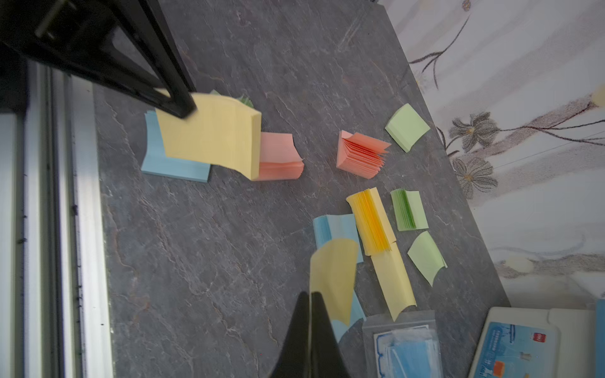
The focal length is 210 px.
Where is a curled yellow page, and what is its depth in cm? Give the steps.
Pixel: (217, 135)
Edge pixels: (157, 115), (260, 143)
Apparent size = sqrt((260 - 157)^2 + (143 - 115)^2) = 107 px
True size ≈ 8.6 cm
Distance = focal length * true size / apparent size = 210 * 8.6 / 107 = 16.9 cm
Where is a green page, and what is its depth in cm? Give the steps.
Pixel: (406, 128)
Edge pixels: (394, 114), (418, 139)
Apparent size = sqrt((418 - 394)^2 + (139 - 114)^2) = 35 px
True size ≈ 8.1 cm
Distance = focal length * true size / apparent size = 210 * 8.1 / 35 = 48.6 cm
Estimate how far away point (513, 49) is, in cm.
44.2
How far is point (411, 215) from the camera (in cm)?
42.6
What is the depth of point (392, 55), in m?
0.652
